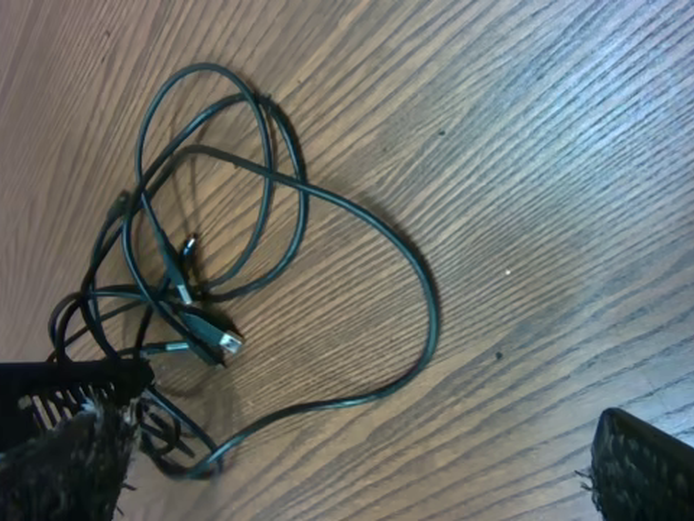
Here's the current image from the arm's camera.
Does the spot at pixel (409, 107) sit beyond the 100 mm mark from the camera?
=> Yes.
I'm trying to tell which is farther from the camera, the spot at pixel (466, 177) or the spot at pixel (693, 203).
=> The spot at pixel (466, 177), it's more distant.
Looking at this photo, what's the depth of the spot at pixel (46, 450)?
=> It's about 73 mm away.
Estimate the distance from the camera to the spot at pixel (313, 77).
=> That's 239 mm.
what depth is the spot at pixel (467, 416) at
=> That's 226 mm.
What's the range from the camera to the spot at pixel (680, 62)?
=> 154 mm.
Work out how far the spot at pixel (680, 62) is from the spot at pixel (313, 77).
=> That's roughly 159 mm.
